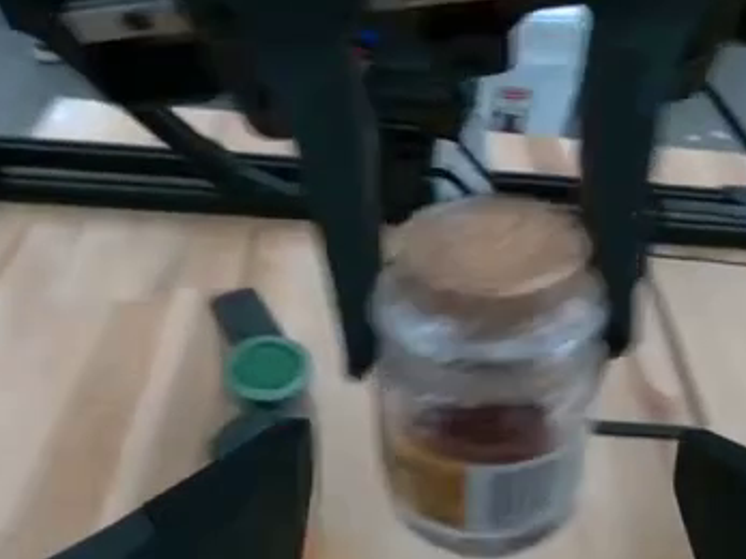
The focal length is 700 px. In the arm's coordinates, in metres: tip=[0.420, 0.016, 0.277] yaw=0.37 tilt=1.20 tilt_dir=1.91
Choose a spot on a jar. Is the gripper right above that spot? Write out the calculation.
Jar: at (480, 383)
Going straight down, the gripper lands at: (491, 492)
Error right in the picture: about -0.004 m
Error up in the picture: about 0.007 m
Picture right, in the arm's axes = (cos(yaw), sin(yaw)) = (cos(0.37), sin(0.37)) = (0.932, 0.362)
Picture up, in the arm's axes = (-sin(yaw), cos(yaw)) = (-0.362, 0.932)
Move = error right * picture right + error up * picture up = -0.004 * (0.932, 0.362) + 0.007 * (-0.362, 0.932) = (-0.006, 0.005) m
Target = tip + move = (0.420, 0.016) + (-0.006, 0.005) = (0.414, 0.021) m
Length of the move = sqrt((-0.006)^2 + 0.005^2) = 0.008 m
Lined up (within 0.02 m)? 0.008 < 0.02, so yes
